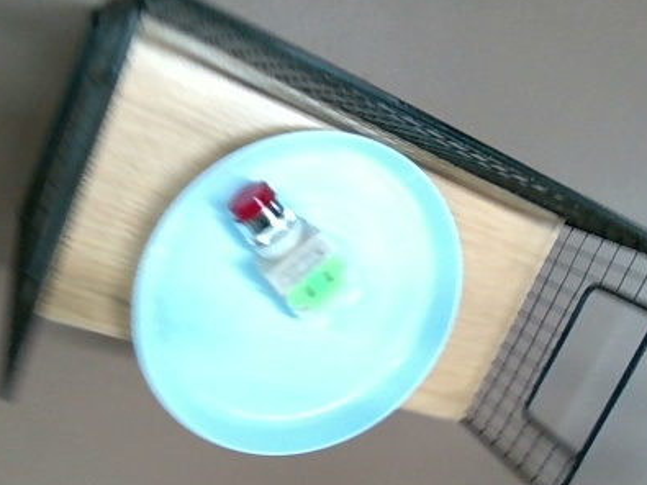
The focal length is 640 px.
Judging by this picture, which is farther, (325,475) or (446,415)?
(325,475)

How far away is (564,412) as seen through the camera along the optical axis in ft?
2.338

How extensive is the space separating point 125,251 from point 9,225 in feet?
0.578

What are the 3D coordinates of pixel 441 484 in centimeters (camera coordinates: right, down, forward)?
(12.7, 26.1, 67.8)

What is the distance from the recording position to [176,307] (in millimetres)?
326

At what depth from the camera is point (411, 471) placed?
65.5cm

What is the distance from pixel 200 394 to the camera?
0.345 m

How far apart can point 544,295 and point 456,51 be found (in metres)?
0.266

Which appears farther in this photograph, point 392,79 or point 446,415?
point 392,79

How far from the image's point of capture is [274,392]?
0.366 metres

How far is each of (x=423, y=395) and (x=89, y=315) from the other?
0.708 ft

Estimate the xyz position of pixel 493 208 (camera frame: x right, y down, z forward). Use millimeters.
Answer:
(103, -20, 391)

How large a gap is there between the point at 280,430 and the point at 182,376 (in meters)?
0.072

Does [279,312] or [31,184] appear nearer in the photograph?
[279,312]

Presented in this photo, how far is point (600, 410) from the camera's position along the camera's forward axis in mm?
734

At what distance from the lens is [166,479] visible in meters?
0.547

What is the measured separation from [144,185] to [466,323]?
0.220 metres

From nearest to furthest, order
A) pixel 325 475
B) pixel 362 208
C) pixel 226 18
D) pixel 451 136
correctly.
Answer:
pixel 226 18 < pixel 451 136 < pixel 362 208 < pixel 325 475

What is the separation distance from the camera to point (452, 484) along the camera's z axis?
684 mm

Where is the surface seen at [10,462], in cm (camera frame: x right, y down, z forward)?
(-25.1, 17.7, 49.0)

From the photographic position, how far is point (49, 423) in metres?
0.493

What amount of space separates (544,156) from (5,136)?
0.449 meters

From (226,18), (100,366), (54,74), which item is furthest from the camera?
(100,366)
